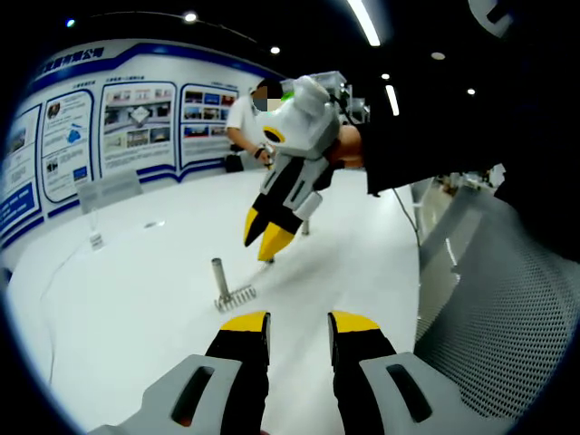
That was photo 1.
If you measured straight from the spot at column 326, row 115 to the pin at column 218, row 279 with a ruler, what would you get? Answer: 21.0 centimetres
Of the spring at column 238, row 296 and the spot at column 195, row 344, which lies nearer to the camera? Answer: The spot at column 195, row 344
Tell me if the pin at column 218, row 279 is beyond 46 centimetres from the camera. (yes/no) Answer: No
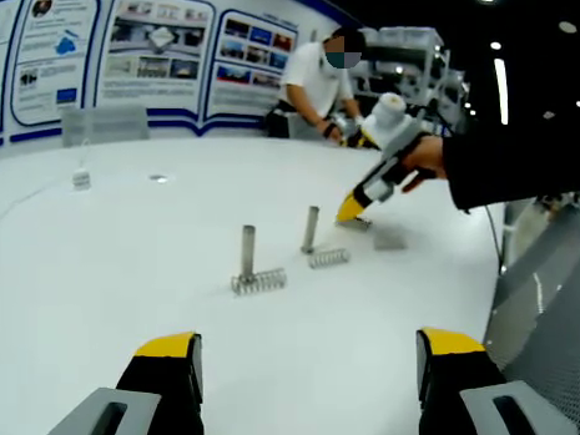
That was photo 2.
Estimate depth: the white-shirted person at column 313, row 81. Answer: 137.9 centimetres
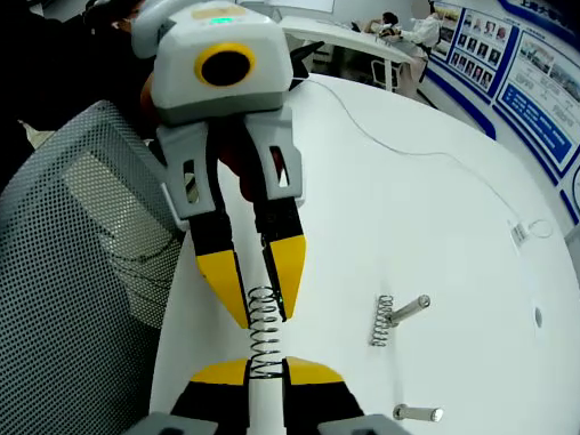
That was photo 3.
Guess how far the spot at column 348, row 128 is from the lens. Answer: 42.5 centimetres
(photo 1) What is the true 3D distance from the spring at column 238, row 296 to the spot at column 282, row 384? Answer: 12.7 centimetres
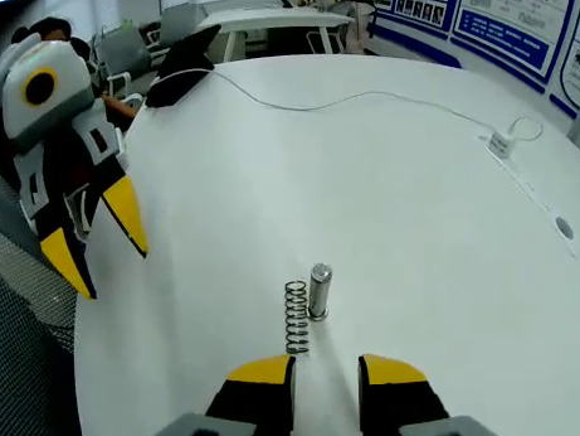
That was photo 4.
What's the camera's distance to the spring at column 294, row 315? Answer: 17.9 centimetres
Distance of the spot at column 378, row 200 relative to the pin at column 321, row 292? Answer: 14.3 centimetres
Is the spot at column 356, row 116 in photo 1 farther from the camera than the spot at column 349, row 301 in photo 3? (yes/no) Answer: Yes
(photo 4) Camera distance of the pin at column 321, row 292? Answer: 14.3 centimetres
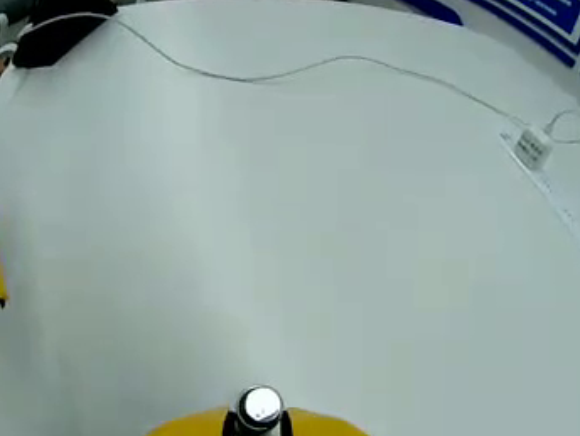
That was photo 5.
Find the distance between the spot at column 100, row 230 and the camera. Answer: 19.8 centimetres
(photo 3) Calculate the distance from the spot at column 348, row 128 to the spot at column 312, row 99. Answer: 13.3 centimetres
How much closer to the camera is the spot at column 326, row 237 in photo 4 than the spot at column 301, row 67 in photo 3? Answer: 34.2 centimetres
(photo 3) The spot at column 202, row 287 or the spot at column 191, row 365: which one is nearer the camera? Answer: The spot at column 191, row 365
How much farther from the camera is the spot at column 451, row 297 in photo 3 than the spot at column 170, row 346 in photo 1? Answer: 10.1 centimetres
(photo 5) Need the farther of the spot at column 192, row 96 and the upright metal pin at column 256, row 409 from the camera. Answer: The spot at column 192, row 96
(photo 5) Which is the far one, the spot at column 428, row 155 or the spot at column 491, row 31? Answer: The spot at column 491, row 31
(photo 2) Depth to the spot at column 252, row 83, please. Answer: 236.3 centimetres
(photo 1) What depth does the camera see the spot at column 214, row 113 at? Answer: 209.4 centimetres
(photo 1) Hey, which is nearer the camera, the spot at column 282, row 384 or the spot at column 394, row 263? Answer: The spot at column 282, row 384
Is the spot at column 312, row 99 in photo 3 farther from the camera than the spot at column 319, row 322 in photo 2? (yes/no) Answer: Yes
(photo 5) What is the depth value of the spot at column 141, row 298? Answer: 17.5 centimetres
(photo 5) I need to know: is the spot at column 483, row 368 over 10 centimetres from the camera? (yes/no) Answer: Yes
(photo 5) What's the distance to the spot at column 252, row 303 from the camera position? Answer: 18.5 centimetres
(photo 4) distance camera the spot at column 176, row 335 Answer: 17.0 centimetres
